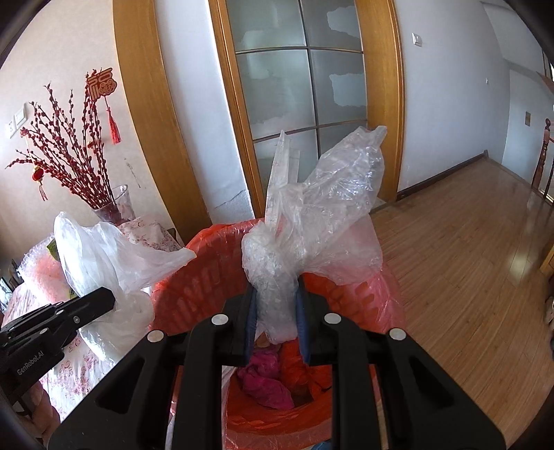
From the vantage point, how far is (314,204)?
0.333ft

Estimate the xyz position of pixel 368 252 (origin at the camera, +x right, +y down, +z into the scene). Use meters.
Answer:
(0.048, 0.014, 0.104)

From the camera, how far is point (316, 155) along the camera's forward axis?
1323 millimetres

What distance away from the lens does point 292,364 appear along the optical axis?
31.5 cm

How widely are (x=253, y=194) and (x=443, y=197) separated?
5.314 feet

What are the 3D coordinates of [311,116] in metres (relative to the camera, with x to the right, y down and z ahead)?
(0.209, -0.650, 1.158)

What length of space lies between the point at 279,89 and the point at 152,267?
3.794ft

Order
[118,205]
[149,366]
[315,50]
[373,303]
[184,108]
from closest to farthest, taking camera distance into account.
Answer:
[149,366] < [373,303] < [118,205] < [184,108] < [315,50]

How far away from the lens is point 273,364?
0.320 metres

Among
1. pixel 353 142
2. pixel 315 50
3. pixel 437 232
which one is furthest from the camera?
pixel 437 232

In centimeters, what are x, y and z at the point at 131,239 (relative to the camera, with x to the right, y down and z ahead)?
(-26.5, 2.7, 32.4)

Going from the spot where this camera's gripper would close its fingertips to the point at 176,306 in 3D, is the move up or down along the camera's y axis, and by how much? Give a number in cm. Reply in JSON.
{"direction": "down", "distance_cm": 6.6}

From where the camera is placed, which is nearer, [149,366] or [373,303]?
[149,366]

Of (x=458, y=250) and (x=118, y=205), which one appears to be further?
(x=458, y=250)

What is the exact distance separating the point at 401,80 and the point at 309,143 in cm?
73.7

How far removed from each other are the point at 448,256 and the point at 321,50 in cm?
144.9

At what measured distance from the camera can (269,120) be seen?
1.086 m

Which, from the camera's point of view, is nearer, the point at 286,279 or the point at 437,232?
the point at 286,279

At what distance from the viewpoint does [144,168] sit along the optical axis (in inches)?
27.40

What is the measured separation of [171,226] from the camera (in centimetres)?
87.1

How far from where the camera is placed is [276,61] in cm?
89.8

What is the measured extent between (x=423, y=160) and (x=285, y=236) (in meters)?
1.777

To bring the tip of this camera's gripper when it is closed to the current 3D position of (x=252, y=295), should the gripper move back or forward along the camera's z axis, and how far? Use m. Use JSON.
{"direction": "back", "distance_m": 0.031}

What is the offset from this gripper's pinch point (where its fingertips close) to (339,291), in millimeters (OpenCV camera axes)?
(93, 64, 171)

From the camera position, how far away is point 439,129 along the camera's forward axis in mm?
1243

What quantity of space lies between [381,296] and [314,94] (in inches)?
48.43

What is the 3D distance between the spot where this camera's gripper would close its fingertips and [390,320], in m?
0.124
